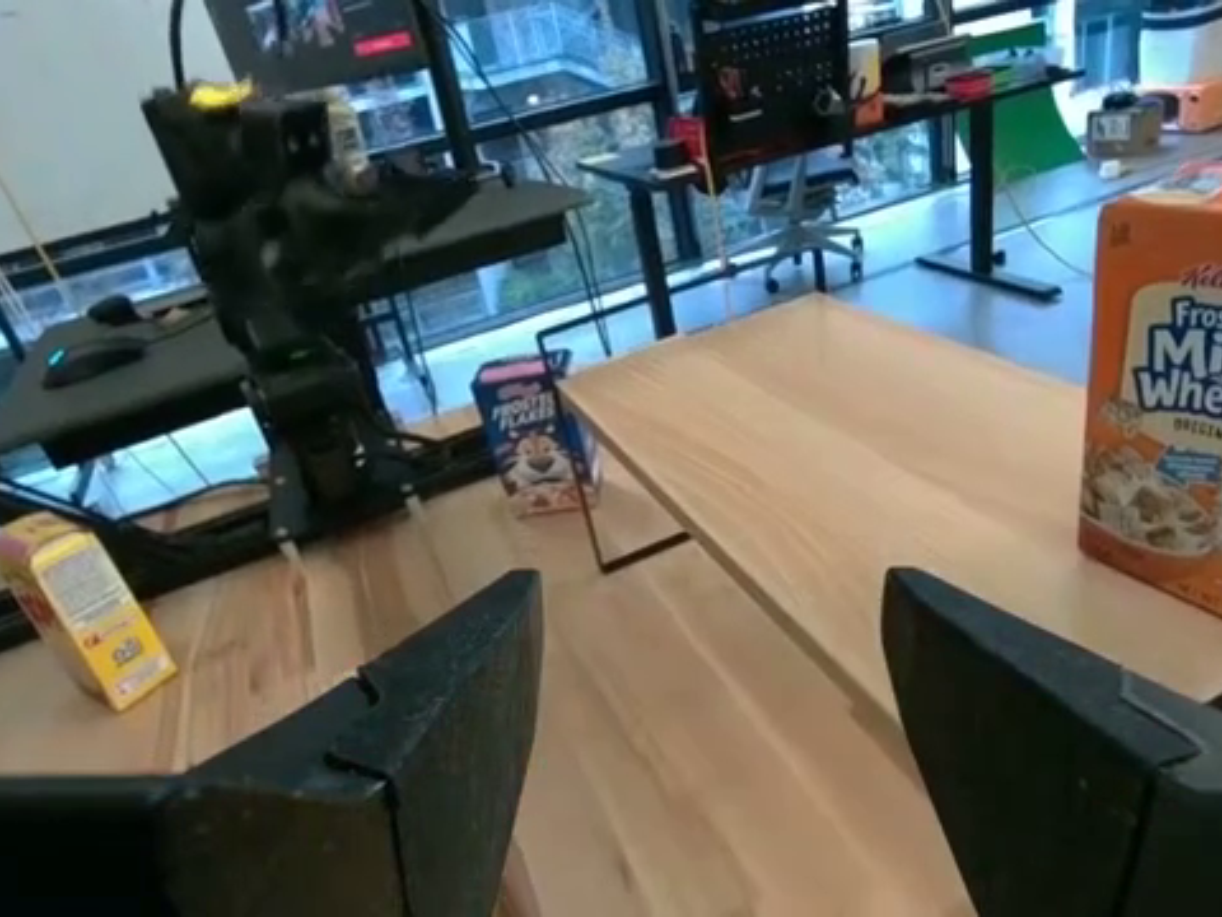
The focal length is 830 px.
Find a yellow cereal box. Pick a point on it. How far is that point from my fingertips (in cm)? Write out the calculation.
Where the fingertips would meet: pixel (724, 600), depth ≈ 10.9 cm
Yellow cereal box: pixel (49, 559), depth ≈ 49.8 cm
Forward = object depth - fingertip depth = 49.8 - 10.9 = 38.9 cm
Right of the fingertips ≈ -37.3 cm
Down from the fingertips ≈ 4.2 cm
Distance = √(forward² + right² + down²) = √(38.9² + (-37.3)² + 4.2²) = 54.1 cm
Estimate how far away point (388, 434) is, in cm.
74.3
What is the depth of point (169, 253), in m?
2.940
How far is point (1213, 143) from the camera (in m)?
3.921
